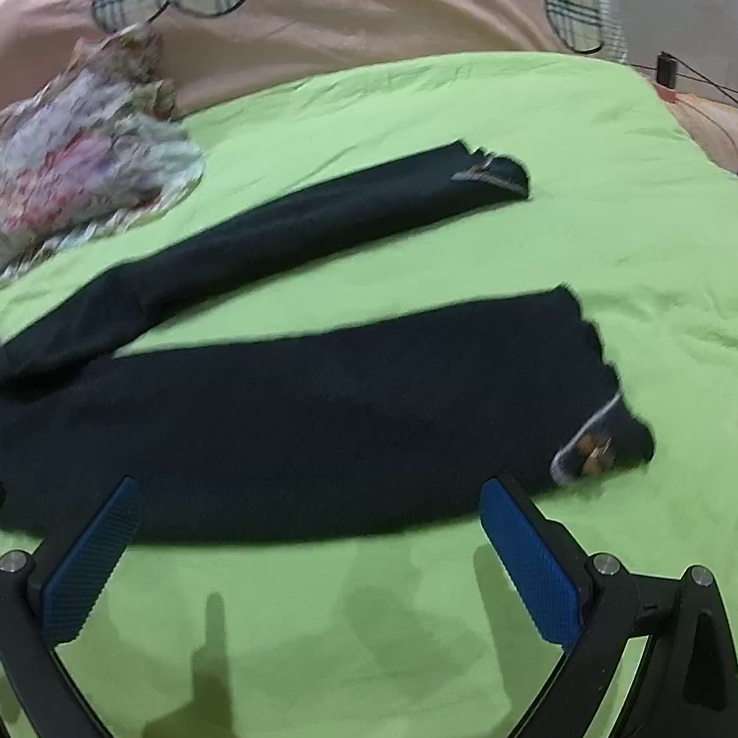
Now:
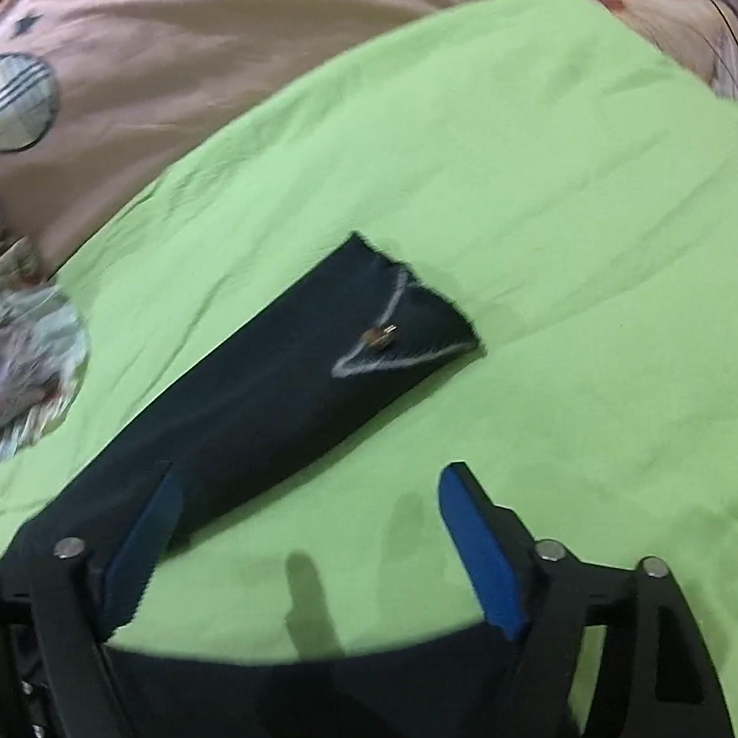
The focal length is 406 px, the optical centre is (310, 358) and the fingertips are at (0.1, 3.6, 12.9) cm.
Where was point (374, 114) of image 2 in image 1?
[478, 93]
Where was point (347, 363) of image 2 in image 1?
[461, 175]
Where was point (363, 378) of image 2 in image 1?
[470, 183]
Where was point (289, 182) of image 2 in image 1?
[412, 110]
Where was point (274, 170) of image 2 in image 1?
[401, 101]
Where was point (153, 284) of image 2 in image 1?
[284, 141]
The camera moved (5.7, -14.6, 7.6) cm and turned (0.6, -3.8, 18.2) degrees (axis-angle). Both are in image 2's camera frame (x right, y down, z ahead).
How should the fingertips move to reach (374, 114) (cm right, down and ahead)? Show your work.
In image 1: (478, 93)
Lens distortion: too large to triangulate
Depth ≈ 25.6 cm
Right of the camera ≈ 4.7 cm
Down from the camera ≈ -17.9 cm
From the fingertips = (right, down, depth) - fingertips = (4.7, -17.9, 25.6) - (0.1, 3.6, 12.9) = (4.6, -21.5, 12.7) cm
If I closed now, would that point be between the fingertips? no
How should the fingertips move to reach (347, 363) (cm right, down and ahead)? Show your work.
In image 1: (461, 175)
Lens distortion: too large to triangulate
Depth ≈ 14.8 cm
Right of the camera = (x - centre x) · depth / focal length = (347 - 310) · 14.8 / 406 = 1.3 cm
Down from the camera = (y - centre y) · depth / focal length = (363 - 358) · 14.8 / 406 = 0.2 cm
From the fingertips = (right, down, depth) - fingertips = (1.3, 0.2, 14.8) - (0.1, 3.6, 12.9) = (1.2, -3.4, 1.9) cm
If I closed now, would that point be between the fingertips? no
